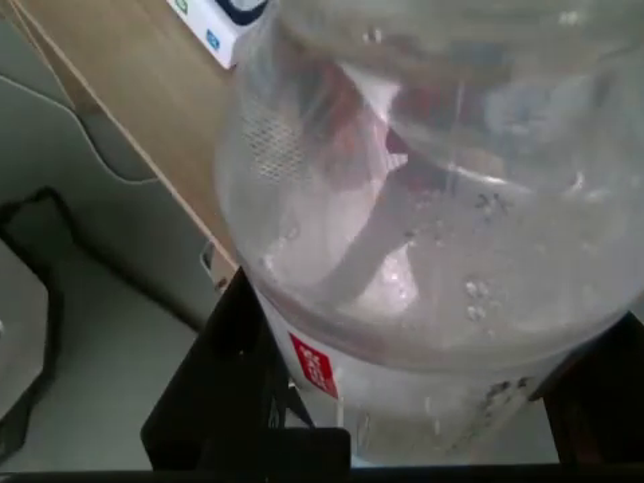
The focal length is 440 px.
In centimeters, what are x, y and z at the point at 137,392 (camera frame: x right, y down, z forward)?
(-42.9, 35.5, 106.8)

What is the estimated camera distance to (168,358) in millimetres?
1059

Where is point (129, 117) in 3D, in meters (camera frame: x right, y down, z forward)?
(-0.176, -0.115, 0.419)

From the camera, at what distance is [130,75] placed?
424 mm

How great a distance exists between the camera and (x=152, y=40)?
0.435m

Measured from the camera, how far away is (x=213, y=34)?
43.3cm

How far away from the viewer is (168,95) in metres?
0.432

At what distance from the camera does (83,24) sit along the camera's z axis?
1.376ft

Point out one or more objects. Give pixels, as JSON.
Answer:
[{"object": "bottle", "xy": [458, 230]}]

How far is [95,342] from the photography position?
1.061 meters

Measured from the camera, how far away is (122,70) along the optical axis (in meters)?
0.423
